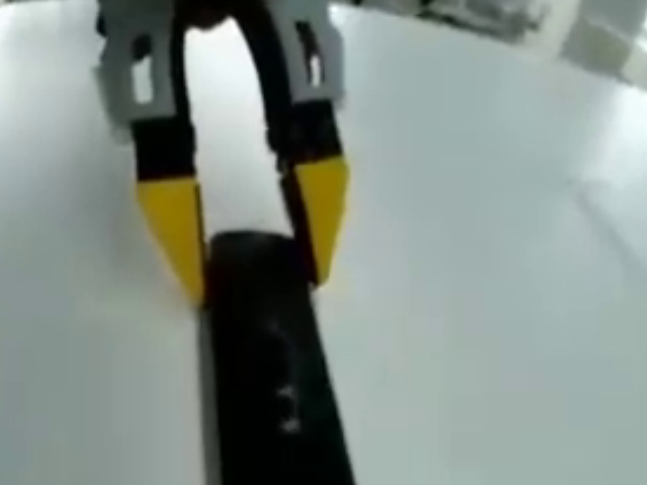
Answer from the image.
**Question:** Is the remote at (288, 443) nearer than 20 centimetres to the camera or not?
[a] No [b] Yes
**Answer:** b

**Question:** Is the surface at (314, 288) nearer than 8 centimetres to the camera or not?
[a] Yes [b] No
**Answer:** b

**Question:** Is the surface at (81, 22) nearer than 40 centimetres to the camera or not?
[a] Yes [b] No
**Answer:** b

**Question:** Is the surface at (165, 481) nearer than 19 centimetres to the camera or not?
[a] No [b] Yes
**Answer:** b

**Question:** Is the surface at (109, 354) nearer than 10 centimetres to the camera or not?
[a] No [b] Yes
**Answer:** a

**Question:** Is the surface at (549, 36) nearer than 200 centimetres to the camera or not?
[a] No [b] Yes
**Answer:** a

